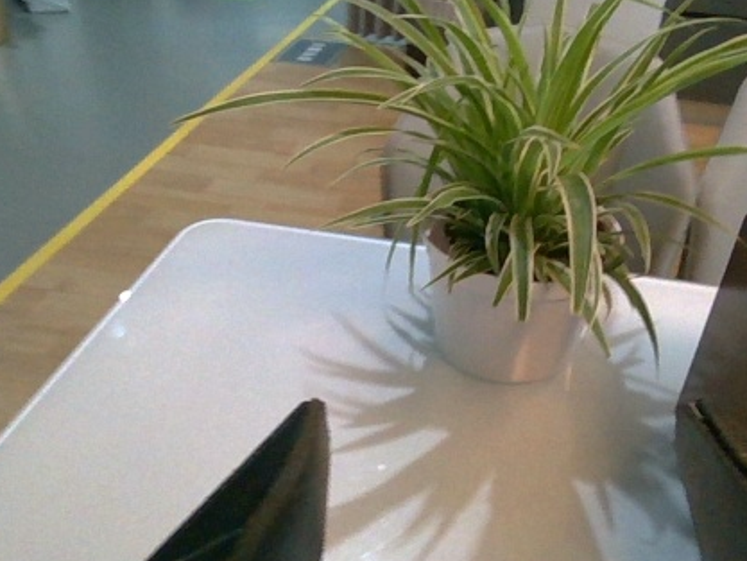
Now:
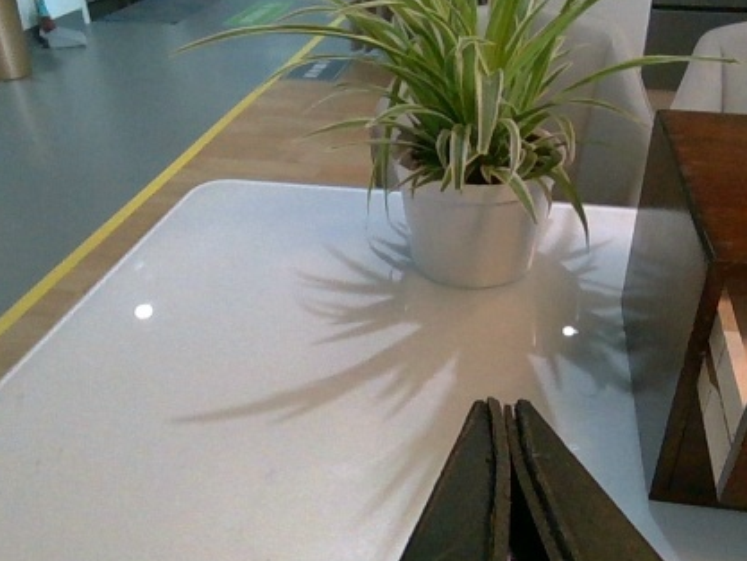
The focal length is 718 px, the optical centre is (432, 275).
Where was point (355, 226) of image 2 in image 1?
[370, 291]
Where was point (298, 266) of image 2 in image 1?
[305, 342]
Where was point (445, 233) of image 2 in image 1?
[481, 327]
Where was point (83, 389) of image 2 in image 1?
[52, 511]
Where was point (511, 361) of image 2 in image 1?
[554, 487]
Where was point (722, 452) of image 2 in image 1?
out of view
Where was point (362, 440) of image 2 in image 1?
out of view
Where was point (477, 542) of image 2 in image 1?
on the gripper
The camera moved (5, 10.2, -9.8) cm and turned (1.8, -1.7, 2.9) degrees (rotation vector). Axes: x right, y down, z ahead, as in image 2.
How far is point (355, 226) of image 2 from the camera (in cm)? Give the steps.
Match in image 1: (370, 291)
Lens distortion: small
With the camera's turn undone = (370, 291) rotated by (-1.8, 1.7, -2.9) degrees = (393, 316)
Shift in y = 316 - 226 = 90 px
Pixels from centre = 316 - 275 = 41 px
Depth = (focal length * move down - pixels from centre * move ahead) / shift = (718 * 10.2 - 41 * (-9.8)) / 90 = (7323.6 - (-401.8)) / 90 = 7725.4 / 90 = 85.8 cm
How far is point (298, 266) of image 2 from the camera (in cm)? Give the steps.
Match in image 1: (305, 342)
Lens distortion: small
With the camera's turn undone = (305, 342) rotated by (-1.8, 1.7, -2.9) degrees = (331, 370)
Shift in y = 370 - 266 = 104 px
Pixels from centre = 370 - 275 = 95 px
Depth = (focal length * move down - pixels from centre * move ahead) / shift = (718 * 10.2 - 95 * (-9.8)) / 104 = (7323.6 - (-931)) / 104 = 8254.6 / 104 = 79.4 cm
